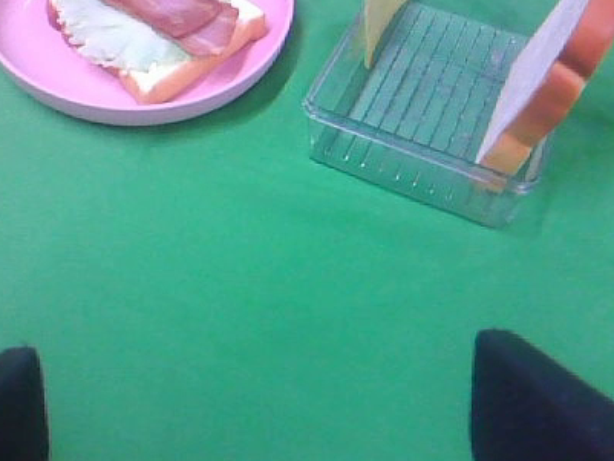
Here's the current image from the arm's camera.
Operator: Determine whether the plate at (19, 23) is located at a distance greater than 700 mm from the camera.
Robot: Nope.
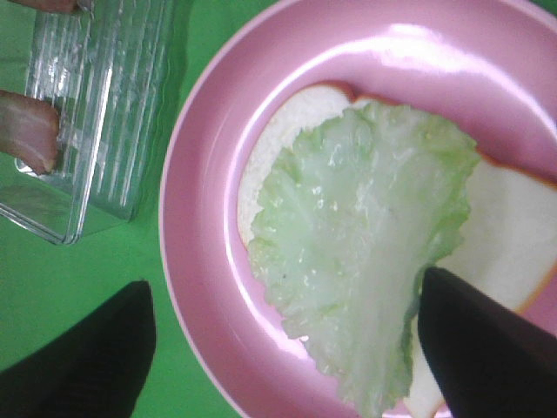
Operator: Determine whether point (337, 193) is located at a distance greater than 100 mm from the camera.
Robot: Yep.
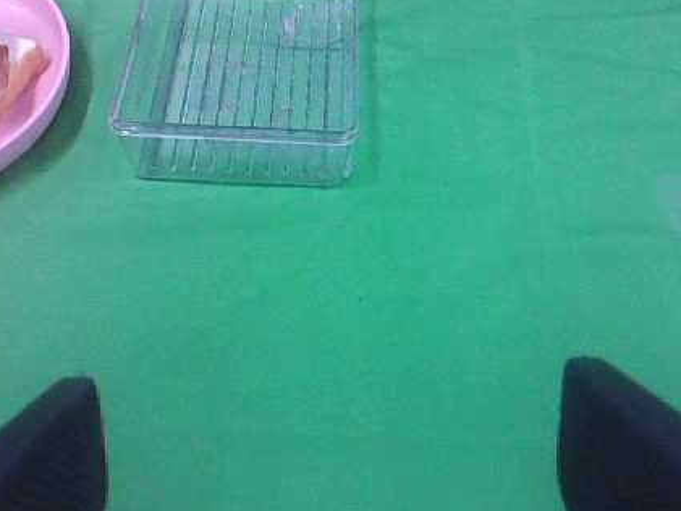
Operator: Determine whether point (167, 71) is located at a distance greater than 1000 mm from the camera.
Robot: Nope.
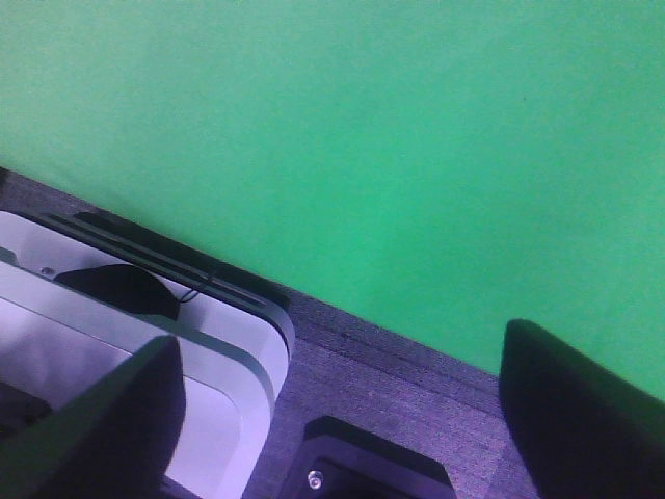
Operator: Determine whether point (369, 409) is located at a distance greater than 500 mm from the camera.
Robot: Yep.
